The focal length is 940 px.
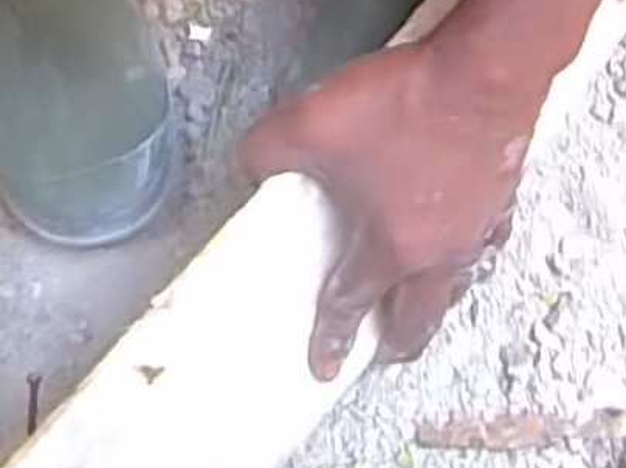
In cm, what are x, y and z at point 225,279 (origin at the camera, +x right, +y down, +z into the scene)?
(-3.5, 1.8, 38.0)

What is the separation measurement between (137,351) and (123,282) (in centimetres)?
14.3

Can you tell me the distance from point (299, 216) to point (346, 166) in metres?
0.041

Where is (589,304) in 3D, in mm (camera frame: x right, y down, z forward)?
(145, 37, 491)

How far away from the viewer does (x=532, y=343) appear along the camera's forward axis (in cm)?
48.8

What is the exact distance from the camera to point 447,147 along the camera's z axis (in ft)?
1.150

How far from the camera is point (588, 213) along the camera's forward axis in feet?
1.642

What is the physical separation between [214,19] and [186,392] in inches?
9.27

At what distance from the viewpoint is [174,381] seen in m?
0.379

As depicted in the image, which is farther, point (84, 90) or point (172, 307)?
point (84, 90)

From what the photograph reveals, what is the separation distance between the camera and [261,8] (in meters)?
0.527

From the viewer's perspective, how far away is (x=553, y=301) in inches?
19.32

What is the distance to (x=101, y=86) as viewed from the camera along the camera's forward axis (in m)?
0.464

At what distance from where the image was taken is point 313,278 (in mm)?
408

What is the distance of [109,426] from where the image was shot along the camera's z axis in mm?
368

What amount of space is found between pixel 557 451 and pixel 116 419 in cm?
23.1

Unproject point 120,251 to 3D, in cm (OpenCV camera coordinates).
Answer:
(-10.2, 0.9, 50.4)

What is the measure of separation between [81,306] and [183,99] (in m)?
0.122
